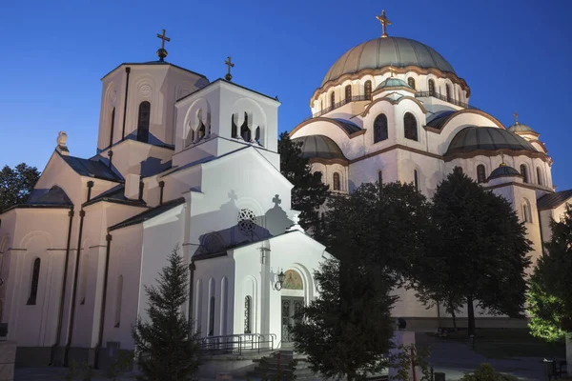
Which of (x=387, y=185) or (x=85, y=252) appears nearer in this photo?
(x=85, y=252)

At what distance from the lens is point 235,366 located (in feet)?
50.1

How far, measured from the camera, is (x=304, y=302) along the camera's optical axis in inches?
733

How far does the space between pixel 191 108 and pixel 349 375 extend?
52.5 feet

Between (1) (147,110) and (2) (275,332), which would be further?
(1) (147,110)

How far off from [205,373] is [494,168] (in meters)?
27.2

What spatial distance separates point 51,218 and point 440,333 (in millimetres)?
19748

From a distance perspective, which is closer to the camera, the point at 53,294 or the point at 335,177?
the point at 53,294

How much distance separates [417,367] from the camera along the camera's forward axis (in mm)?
11344

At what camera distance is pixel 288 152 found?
92.8 ft

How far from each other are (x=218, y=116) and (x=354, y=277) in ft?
42.0

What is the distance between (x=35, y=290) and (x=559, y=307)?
63.5ft

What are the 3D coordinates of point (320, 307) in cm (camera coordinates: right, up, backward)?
(68, -230, -1020)

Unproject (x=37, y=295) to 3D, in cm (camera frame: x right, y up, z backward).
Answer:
(-1015, -431, -2119)

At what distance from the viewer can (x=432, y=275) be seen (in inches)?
974

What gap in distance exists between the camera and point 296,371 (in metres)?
14.5

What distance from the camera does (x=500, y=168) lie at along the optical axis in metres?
34.3

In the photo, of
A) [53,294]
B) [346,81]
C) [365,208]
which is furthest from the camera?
[346,81]

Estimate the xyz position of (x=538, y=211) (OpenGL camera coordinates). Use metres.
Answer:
(16.88, -1.44, -34.69)

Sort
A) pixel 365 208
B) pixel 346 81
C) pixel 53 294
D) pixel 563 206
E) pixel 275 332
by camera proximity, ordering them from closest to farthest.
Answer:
pixel 275 332 → pixel 53 294 → pixel 365 208 → pixel 563 206 → pixel 346 81

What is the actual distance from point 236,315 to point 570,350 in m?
9.64

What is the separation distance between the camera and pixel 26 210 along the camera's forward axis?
21812 millimetres

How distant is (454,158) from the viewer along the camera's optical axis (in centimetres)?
3600
